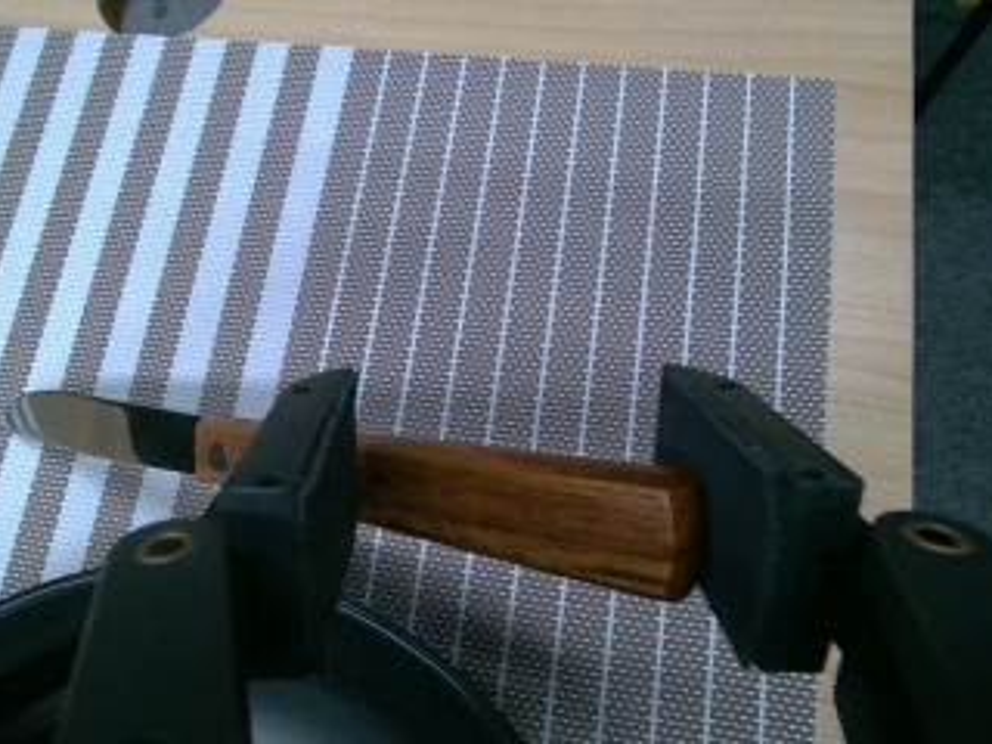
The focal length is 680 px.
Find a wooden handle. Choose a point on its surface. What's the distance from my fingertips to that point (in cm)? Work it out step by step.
Where the fingertips would meet: pixel (504, 411), depth ≈ 11.2 cm
Wooden handle: pixel (590, 519), depth ≈ 8.7 cm
Forward = object depth - fingertip depth = 8.7 - 11.2 = -2.5 cm
Right of the fingertips ≈ 0.9 cm
Down from the fingertips ≈ 1.3 cm
Distance = √(forward² + right² + down²) = √((-2.5)² + 0.9² + 1.3²) = 3.0 cm
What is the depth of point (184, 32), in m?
0.233
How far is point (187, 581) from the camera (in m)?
0.063
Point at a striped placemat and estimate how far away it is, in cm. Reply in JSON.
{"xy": [199, 221], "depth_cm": 21.3}
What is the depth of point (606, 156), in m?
0.205
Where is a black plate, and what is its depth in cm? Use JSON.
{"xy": [385, 695], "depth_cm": 15.7}
